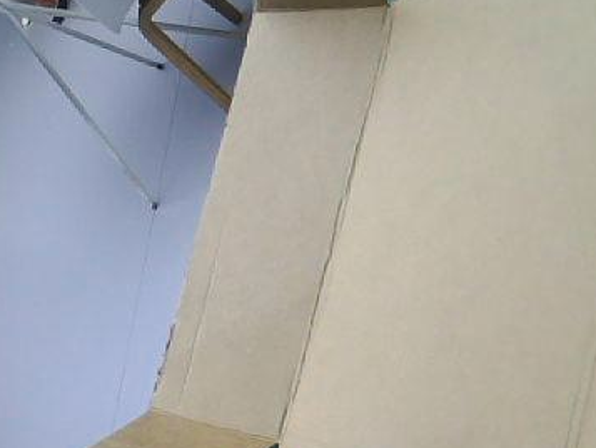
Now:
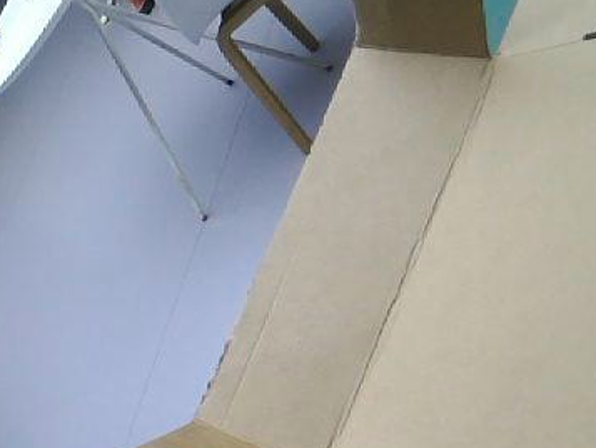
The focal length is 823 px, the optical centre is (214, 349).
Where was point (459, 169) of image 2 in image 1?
[373, 121]
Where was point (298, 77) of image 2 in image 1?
[225, 52]
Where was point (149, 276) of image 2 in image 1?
[109, 272]
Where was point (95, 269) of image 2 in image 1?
[55, 274]
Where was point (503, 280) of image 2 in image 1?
[426, 224]
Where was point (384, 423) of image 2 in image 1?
[333, 383]
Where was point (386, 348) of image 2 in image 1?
[325, 309]
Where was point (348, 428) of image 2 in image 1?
[299, 394]
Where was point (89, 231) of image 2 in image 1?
[42, 236]
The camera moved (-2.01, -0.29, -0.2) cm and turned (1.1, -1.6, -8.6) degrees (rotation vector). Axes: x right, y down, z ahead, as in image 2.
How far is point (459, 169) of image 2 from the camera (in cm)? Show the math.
Same point in image 1: (373, 121)
Lens distortion: small
With the camera's turn undone = (373, 121) rotated by (-1.1, 1.6, 8.6) degrees = (427, 165)
Disparity in x = 427 - 459 = -32 px
Pixels from centre = 427 - 214 = 213 px
Depth = (focal length * move right - pixels from centre * move ahead) / disparity = (823 * (-2.01) - 213 * (-0.2)) / (-32) = (-1654.23 - (-42.6)) / (-32) = -1611.63 / (-32) = 50.4 cm
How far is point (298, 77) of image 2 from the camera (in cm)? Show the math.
Same point in image 1: (225, 52)
Lens distortion: small
With the camera's turn undone = (225, 52) rotated by (-1.1, 1.6, 8.6) degrees = (291, 76)
Disparity in x = 291 - 298 = -7 px, too small to triangulate
Estimated depth ≈ 266.4 cm
